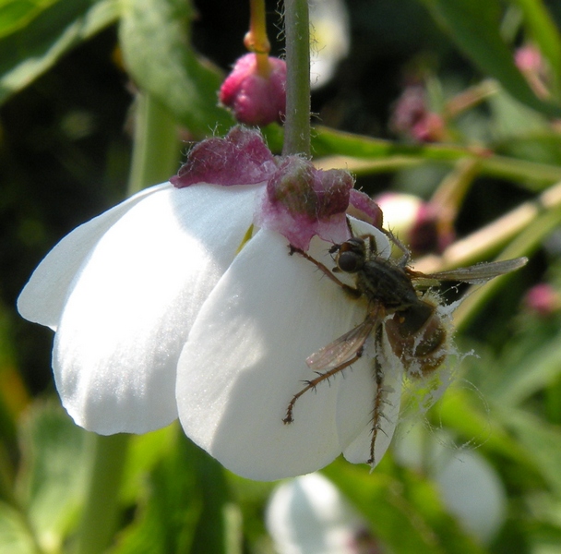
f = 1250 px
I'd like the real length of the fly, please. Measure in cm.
1.3
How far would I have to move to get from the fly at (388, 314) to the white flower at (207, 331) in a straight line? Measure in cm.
1.0
